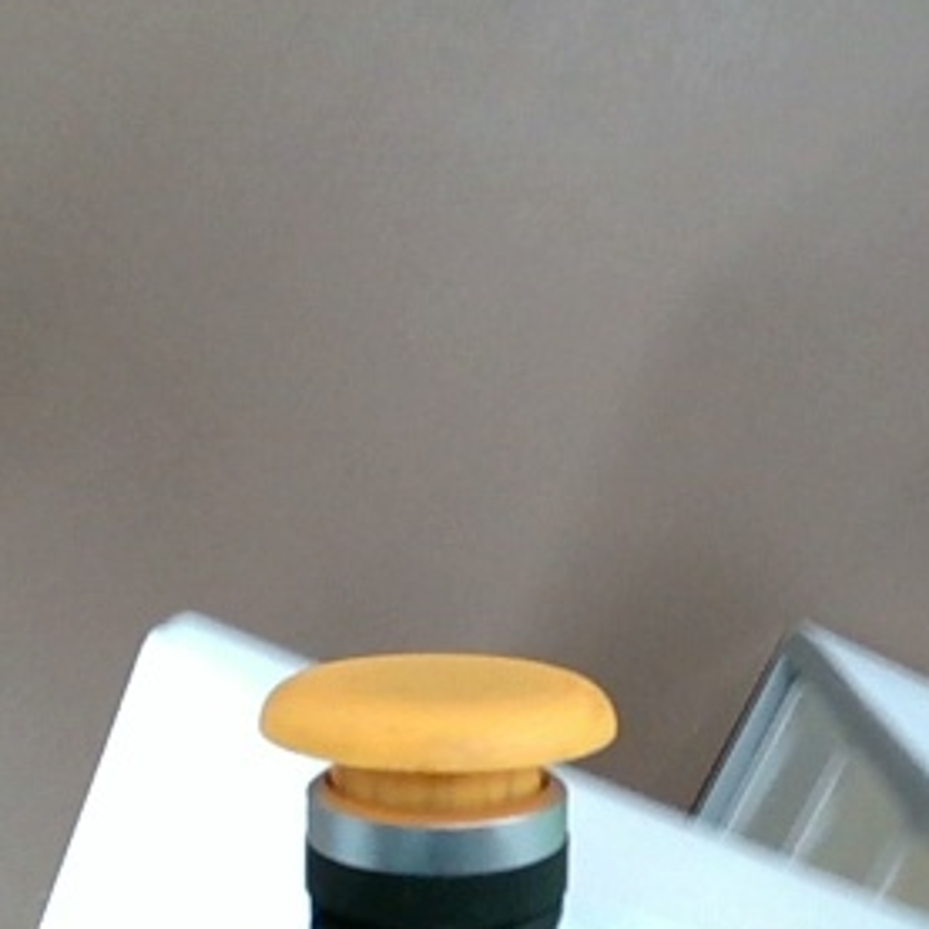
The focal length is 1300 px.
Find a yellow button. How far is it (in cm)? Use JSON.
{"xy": [437, 709], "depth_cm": 13.9}
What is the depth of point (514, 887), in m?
0.138
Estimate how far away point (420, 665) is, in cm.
15.6
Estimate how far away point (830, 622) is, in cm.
45.7
